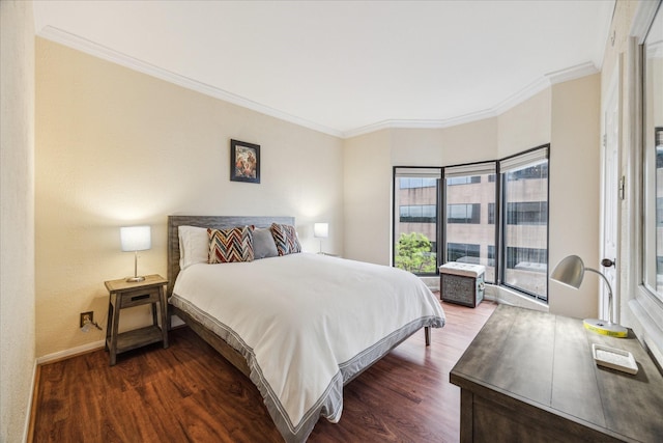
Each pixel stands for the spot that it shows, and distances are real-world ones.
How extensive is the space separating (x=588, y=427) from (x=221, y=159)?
3566 mm

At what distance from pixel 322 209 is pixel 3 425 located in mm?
3996

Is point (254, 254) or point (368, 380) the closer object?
point (368, 380)

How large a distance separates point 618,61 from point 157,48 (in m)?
3.41

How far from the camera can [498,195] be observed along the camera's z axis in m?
3.87

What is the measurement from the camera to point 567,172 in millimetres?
2824

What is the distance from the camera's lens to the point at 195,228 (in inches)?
115

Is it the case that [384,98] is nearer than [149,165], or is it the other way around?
[149,165]

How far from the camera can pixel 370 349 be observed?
5.91 feet

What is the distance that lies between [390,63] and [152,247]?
119 inches

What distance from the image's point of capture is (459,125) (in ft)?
13.9

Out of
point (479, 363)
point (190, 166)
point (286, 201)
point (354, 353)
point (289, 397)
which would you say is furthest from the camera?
point (286, 201)

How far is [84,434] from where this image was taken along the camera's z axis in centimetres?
154

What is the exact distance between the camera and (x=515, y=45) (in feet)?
8.00

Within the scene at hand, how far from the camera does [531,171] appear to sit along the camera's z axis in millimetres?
3420

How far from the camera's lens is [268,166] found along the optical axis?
3904 mm

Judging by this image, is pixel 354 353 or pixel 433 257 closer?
pixel 354 353

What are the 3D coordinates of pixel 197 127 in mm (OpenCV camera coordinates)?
(-1527, -1073, 3141)

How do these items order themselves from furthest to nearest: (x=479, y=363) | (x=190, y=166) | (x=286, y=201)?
(x=286, y=201) → (x=190, y=166) → (x=479, y=363)

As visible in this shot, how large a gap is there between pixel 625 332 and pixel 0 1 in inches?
106

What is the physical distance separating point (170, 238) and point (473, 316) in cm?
356

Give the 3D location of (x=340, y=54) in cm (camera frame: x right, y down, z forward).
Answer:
(8, -156, 258)

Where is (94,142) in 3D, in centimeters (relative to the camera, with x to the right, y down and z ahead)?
(-211, -70, 246)
